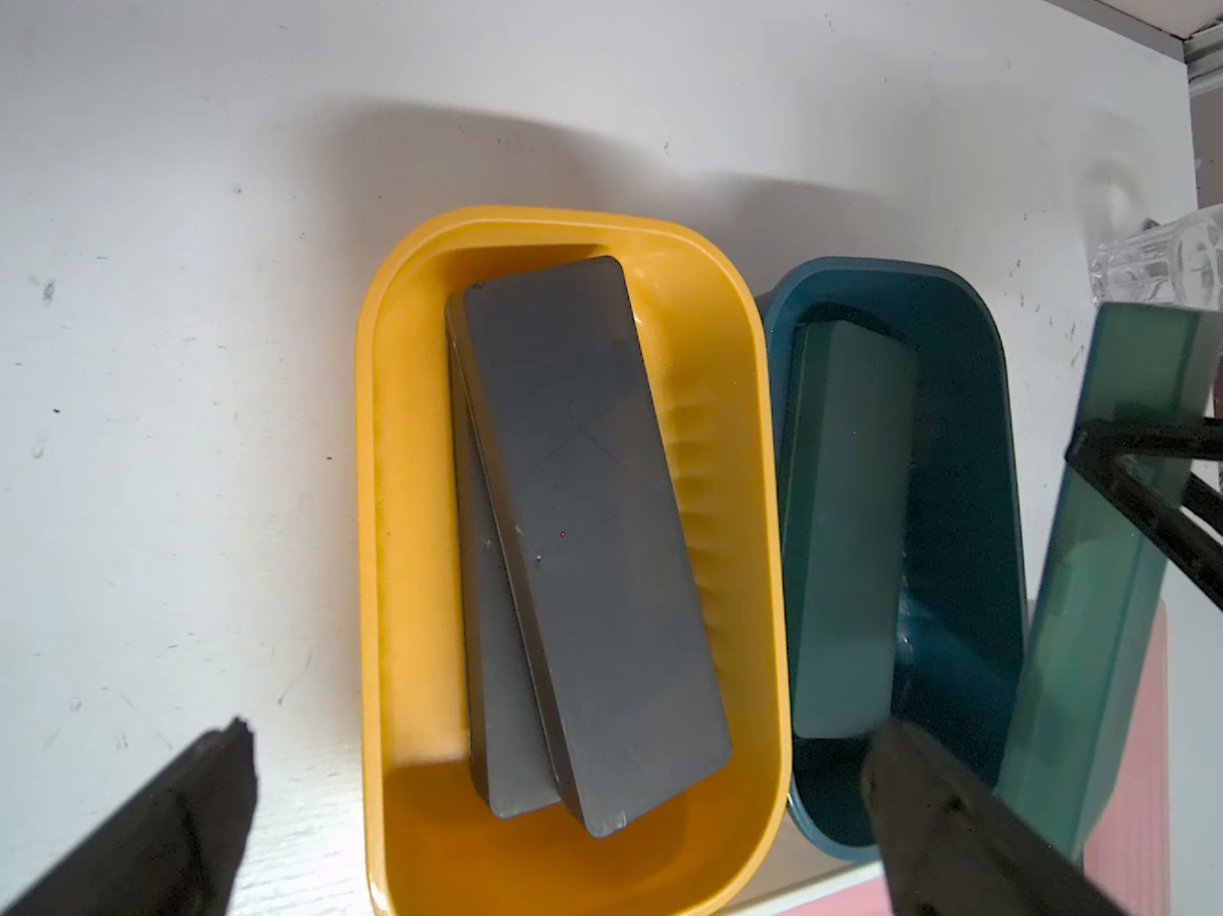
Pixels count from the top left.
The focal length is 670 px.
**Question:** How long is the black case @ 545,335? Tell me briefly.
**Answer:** Tip to tip, the black case @ 545,335 measures about 7.5 inches.

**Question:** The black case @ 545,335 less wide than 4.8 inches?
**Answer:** yes

